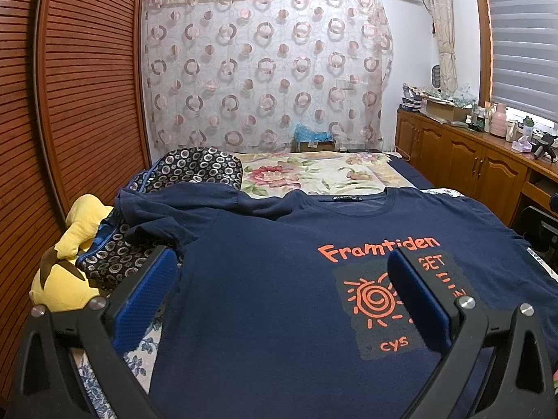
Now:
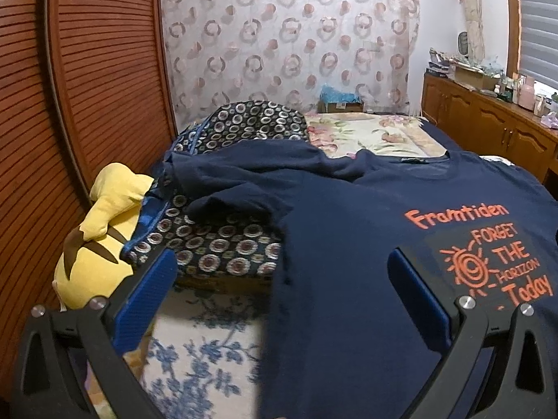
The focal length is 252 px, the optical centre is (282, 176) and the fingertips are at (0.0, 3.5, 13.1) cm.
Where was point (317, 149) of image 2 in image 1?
[238, 191]
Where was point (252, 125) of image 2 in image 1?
[192, 168]
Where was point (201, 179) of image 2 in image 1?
[137, 212]
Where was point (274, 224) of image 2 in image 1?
[179, 249]
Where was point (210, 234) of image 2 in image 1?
[138, 254]
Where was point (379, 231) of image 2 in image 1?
[287, 263]
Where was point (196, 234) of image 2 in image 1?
[129, 253]
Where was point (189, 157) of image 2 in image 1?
[133, 194]
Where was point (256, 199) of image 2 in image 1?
[169, 230]
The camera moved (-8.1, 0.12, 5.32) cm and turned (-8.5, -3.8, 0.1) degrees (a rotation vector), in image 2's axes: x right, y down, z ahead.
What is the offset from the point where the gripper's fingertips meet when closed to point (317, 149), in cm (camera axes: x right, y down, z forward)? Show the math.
In image 1: (238, 191)
Lens distortion: small
With the camera's turn undone = (238, 191) rotated by (8.5, 3.8, -0.1) degrees = (255, 154)
Shift in x = 255 − 317 = -62 px
Pixels from centre = 255 − 282 = -27 px
Depth = (focal length × move right − pixels from centre × move ahead) ÷ shift = (252 × (-8.1) − (-27) × 5.32) ÷ (-62) = (-2041.2 − (-143.64)) ÷ (-62) = -1897.56 ÷ (-62) = 30.6 cm
Right of the camera = (x − centre x) × depth ÷ focal length = (317 − 282) × 30.6 ÷ 252 = 4.2 cm
Down from the camera = (y − centre y) × depth ÷ focal length = (149 − 176) × 30.6 ÷ 252 = -3.3 cm
From the fingertips = (right, down, depth) − fingertips = (4.2, -3.3, 30.6) − (0.0, 3.5, 13.1) = (4.2, -6.8, 17.5) cm
Is that point where the fingertips would close? no
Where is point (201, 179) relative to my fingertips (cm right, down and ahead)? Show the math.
In image 1: (137, 212)
Lens distortion: too large to triangulate
Estimated depth ≈ 23.3 cm
Right of the camera ≈ -7.8 cm
Down from the camera ≈ 0.3 cm
From the fingertips = (right, down, depth) − fingertips = (-7.8, 0.3, 23.3) − (0.0, 3.5, 13.1) = (-7.8, -3.2, 10.2) cm
Is that point where the fingertips would close? no
